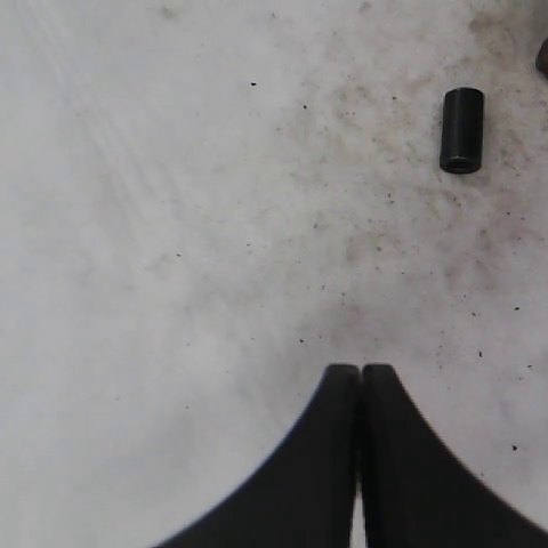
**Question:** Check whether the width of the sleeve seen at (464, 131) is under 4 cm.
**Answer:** yes

